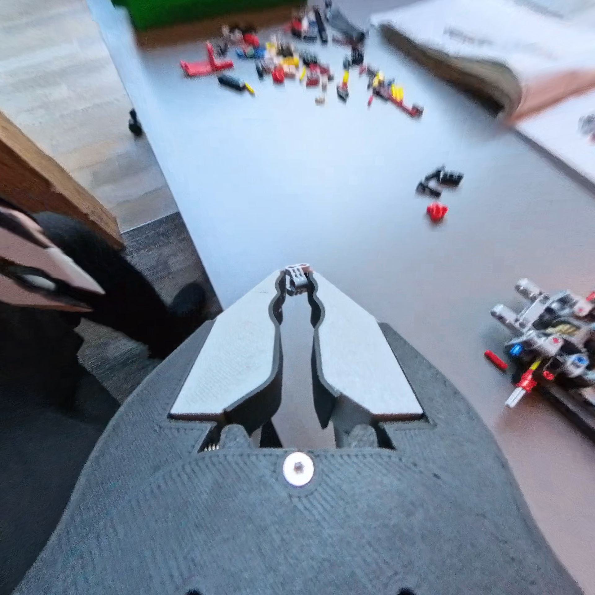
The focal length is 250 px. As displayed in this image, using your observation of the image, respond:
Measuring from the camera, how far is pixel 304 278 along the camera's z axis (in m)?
0.14

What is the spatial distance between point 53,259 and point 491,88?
0.49 meters

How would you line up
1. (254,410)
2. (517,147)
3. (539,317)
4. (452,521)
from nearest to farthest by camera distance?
1. (452,521)
2. (254,410)
3. (539,317)
4. (517,147)

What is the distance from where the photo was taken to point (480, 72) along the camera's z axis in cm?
28.1

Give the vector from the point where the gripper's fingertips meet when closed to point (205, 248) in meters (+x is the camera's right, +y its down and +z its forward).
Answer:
(-0.083, -0.031, 0.075)

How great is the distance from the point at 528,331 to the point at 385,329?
153 mm

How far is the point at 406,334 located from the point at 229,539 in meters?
0.18

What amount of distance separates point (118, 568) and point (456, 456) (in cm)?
6.5

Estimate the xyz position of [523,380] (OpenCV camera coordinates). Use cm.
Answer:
(14.8, 5.4, 16.3)

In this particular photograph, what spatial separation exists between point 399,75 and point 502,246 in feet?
0.86

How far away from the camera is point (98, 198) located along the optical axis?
1.15 metres

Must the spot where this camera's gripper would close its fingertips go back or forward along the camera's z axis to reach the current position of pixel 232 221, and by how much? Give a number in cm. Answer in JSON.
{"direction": "forward", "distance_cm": 8.5}

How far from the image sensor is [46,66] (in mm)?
1584

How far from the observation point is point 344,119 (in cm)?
29.1

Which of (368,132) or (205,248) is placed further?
(368,132)

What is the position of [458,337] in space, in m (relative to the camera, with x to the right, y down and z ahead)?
(0.123, 0.031, 0.191)

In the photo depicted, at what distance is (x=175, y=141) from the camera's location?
0.28m

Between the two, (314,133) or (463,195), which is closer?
(463,195)

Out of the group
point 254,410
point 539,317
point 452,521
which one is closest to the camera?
point 452,521

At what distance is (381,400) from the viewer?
0.07 metres

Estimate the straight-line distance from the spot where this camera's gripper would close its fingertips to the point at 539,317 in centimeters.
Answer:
18.5

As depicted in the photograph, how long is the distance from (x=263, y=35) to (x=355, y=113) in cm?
21.2

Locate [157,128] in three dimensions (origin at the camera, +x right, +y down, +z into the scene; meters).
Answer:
(-0.163, -0.197, 0.291)

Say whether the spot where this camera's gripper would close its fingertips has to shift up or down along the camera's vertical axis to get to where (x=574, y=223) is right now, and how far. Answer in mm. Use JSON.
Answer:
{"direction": "up", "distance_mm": 53}

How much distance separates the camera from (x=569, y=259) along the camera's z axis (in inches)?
8.44

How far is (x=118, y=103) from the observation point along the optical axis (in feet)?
4.65

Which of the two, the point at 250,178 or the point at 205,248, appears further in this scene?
the point at 250,178
